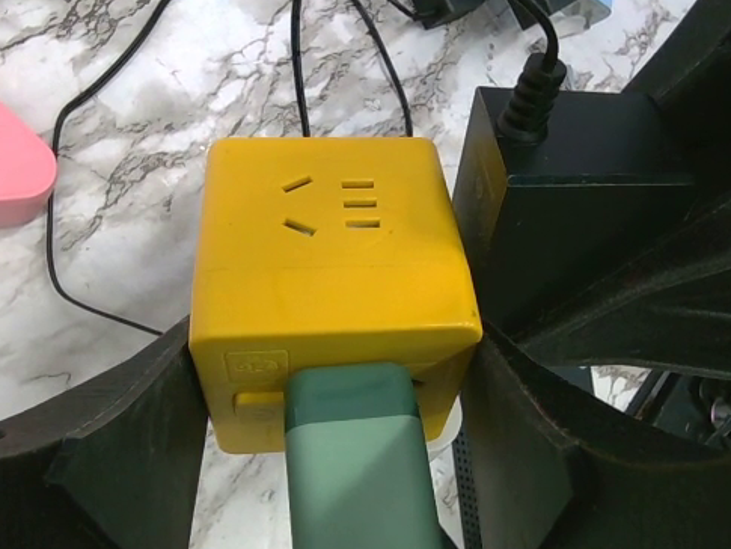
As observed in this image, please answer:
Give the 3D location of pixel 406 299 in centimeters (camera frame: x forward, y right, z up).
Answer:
(12.0, 0.8, -0.5)

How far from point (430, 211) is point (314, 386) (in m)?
0.048

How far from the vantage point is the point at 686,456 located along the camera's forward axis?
0.064 m

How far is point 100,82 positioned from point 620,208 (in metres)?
0.222

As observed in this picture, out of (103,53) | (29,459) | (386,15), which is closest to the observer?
(29,459)

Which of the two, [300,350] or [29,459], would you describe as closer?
[29,459]

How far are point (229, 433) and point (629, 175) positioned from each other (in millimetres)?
105

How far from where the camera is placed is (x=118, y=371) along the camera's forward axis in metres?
0.105

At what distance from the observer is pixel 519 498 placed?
92 mm

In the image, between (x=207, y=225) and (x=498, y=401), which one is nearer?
(x=498, y=401)

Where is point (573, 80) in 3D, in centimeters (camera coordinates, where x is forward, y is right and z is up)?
(42.8, 15.3, 14.3)

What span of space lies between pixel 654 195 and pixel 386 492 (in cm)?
7.8

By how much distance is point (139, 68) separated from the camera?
0.266 m

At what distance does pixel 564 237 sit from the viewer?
126 mm

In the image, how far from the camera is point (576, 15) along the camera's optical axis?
430 millimetres

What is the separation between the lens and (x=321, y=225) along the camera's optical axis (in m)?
0.130

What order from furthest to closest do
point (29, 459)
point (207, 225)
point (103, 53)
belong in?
point (103, 53)
point (207, 225)
point (29, 459)

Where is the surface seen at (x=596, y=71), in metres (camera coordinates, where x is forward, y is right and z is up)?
(0.448, 0.178, 0.156)

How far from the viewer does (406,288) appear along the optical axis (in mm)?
121

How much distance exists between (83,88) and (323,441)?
0.705 feet

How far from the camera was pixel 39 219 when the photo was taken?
0.240m

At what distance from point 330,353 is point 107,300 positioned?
0.168 meters

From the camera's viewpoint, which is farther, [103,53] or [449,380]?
[103,53]
